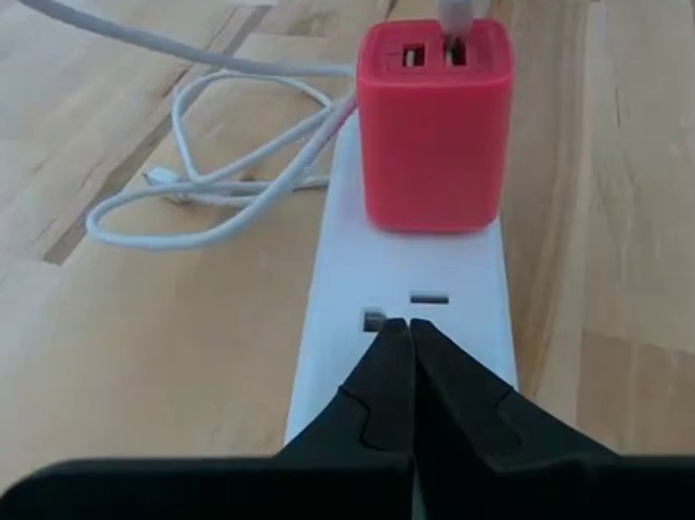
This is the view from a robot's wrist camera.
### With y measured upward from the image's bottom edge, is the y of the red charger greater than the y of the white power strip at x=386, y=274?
yes

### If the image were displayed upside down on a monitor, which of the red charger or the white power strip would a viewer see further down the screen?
the red charger

